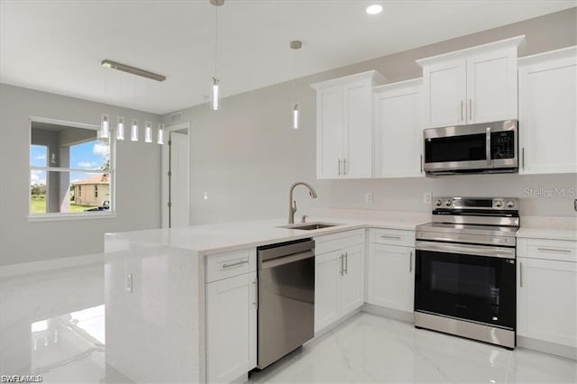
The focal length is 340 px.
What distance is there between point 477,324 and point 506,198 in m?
1.14

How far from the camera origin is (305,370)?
2.26 metres

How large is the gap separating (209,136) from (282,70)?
6.84 feet

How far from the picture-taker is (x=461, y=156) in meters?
2.94

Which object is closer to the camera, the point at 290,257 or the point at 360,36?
the point at 290,257

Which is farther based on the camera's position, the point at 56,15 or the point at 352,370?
the point at 56,15

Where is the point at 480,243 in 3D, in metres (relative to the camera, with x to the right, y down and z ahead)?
(1.52, 0.41, 2.67)

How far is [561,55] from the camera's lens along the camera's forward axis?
2564mm

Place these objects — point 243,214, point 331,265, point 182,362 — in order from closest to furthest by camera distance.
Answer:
1. point 182,362
2. point 331,265
3. point 243,214

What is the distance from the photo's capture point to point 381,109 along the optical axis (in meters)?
3.51

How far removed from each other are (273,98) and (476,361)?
151 inches

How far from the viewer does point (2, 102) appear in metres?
4.79

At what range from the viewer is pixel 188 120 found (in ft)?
20.4

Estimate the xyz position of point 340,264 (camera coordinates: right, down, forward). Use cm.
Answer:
(45, 62, 289)

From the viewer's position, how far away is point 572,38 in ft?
9.34

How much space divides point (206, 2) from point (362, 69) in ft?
6.49

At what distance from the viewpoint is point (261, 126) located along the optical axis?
500cm

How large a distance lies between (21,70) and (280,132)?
341 cm

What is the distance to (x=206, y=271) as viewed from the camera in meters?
1.79

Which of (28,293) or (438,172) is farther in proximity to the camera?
(28,293)

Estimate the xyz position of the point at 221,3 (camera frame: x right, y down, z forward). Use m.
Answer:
(-0.55, -1.55, 2.77)

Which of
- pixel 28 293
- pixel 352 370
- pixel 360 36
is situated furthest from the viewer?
pixel 28 293

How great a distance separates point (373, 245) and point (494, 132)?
55.7 inches
